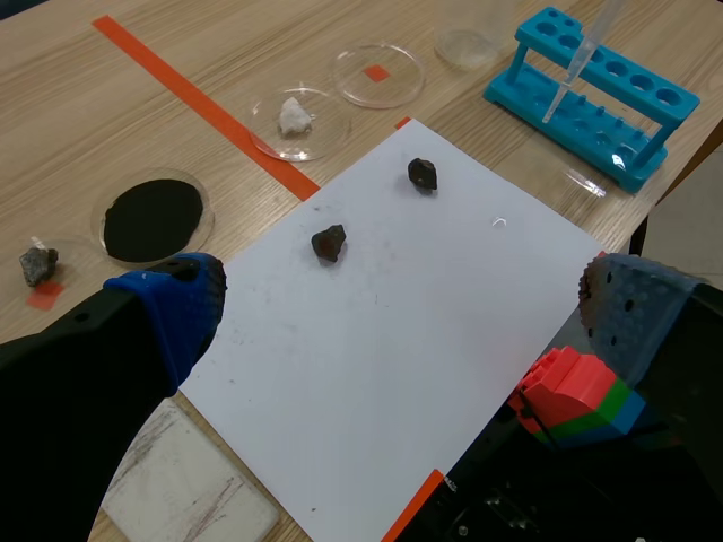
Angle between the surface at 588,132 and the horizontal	2 degrees
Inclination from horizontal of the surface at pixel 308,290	1 degree
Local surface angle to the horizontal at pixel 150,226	1 degree
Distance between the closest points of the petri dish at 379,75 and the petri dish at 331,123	0.4in
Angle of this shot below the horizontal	61 degrees
